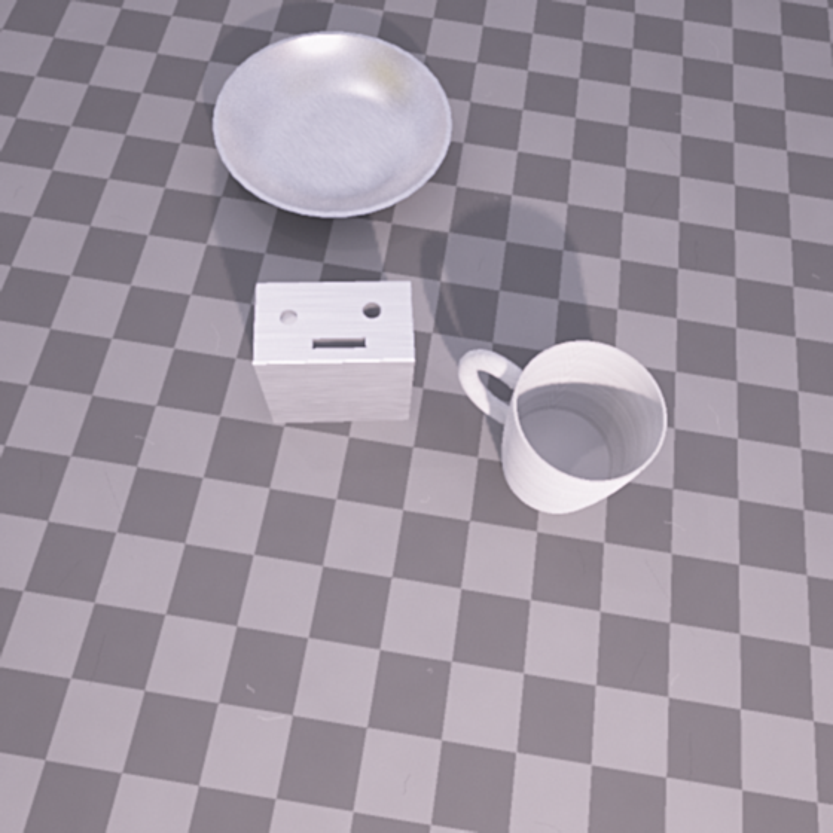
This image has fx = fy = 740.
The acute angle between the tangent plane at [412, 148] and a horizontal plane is 30 degrees.
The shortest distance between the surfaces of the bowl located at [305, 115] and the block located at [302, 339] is 7.6 cm.
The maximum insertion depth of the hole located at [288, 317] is 0.5 cm.
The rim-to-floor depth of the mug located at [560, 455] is 7.0 cm.
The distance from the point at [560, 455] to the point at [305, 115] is 28.6 cm.
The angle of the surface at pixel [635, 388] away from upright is 2 degrees.
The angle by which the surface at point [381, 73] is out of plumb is 50 degrees.
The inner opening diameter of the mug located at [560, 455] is 7.0 cm.
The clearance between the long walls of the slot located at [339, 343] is 0.6 cm.
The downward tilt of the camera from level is 68 degrees.
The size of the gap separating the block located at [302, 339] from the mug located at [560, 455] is 2.5 cm.
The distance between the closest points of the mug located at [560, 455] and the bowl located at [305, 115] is 11.7 cm.
